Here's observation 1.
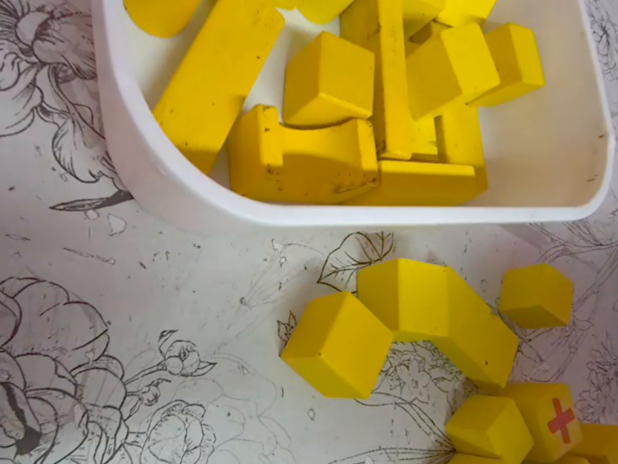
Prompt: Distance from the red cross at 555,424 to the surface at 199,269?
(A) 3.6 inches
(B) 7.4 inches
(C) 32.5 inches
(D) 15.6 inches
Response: B

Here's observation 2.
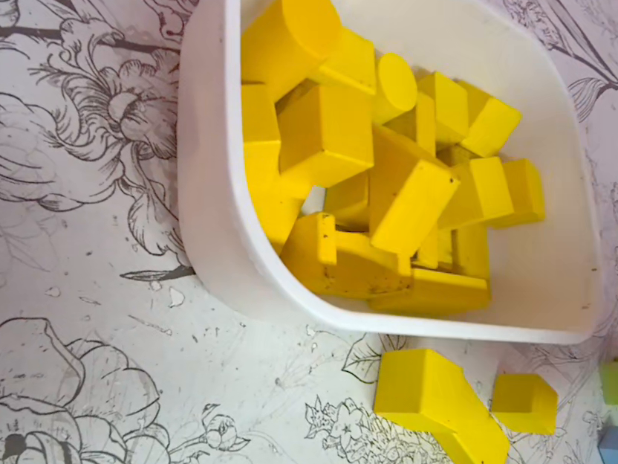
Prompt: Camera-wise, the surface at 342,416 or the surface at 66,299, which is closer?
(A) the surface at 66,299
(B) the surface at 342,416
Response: A

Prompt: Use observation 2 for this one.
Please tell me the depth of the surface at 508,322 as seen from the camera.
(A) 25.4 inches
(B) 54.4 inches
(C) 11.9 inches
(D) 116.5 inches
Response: C

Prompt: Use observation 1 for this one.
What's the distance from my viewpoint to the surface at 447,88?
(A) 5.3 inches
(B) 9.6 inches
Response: B

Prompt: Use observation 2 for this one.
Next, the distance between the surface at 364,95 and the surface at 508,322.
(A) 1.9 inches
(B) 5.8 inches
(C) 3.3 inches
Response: B

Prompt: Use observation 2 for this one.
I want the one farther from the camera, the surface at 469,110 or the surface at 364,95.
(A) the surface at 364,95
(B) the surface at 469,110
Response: B

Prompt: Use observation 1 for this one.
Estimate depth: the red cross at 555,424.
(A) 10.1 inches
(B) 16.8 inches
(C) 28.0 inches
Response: A

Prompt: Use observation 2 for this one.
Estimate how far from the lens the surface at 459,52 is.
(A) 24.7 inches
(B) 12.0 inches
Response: B

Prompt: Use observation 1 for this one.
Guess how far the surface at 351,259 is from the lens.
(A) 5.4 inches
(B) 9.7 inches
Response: B

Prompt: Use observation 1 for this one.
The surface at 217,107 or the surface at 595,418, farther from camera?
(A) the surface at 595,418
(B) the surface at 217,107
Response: A

